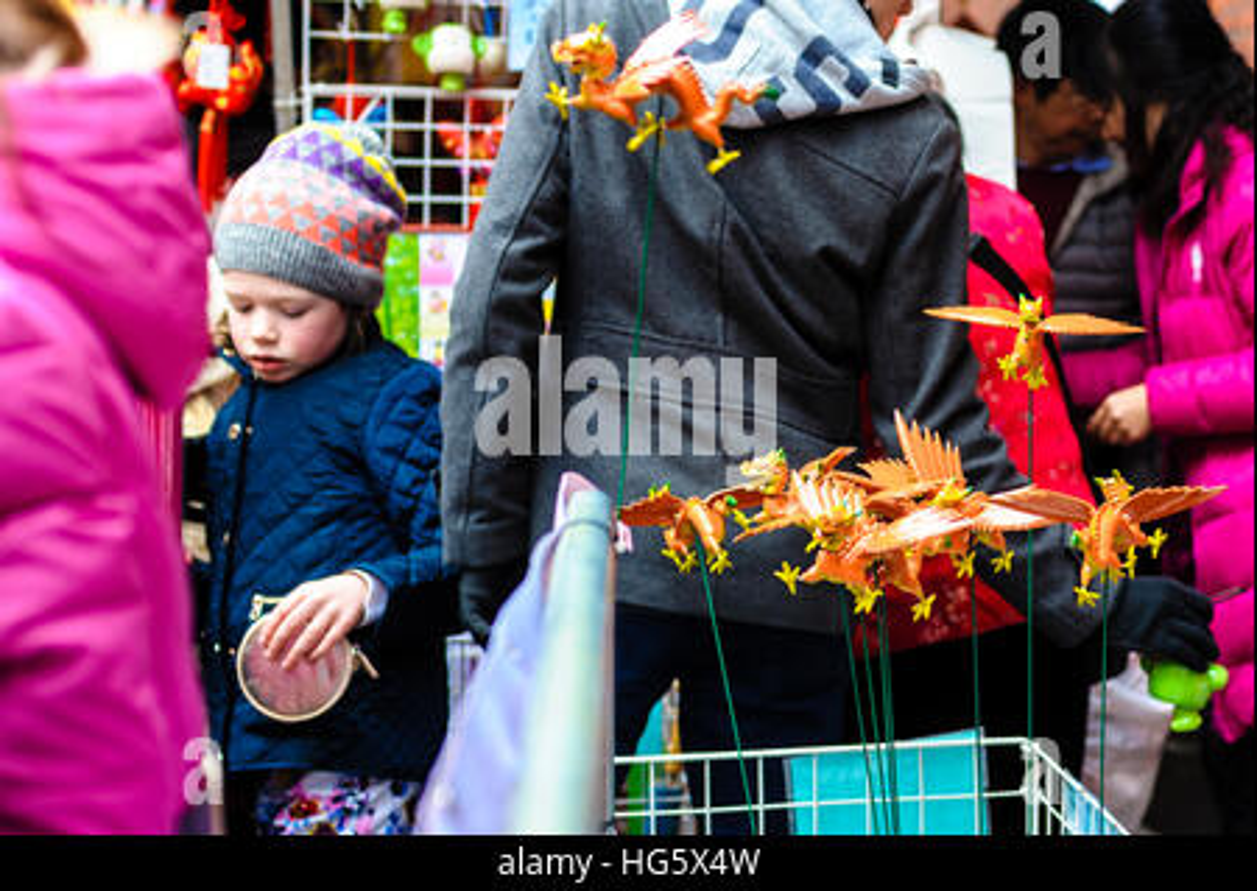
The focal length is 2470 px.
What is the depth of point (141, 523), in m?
1.589
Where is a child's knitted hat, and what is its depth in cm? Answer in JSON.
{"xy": [314, 213], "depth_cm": 272.4}
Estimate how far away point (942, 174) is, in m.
2.457
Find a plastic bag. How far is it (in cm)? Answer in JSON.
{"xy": [1127, 744], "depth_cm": 345.5}
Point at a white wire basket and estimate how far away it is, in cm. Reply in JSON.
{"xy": [867, 789], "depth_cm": 237.6}
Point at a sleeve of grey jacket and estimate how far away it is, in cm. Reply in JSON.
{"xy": [948, 378], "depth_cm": 249.1}
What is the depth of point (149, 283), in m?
1.610
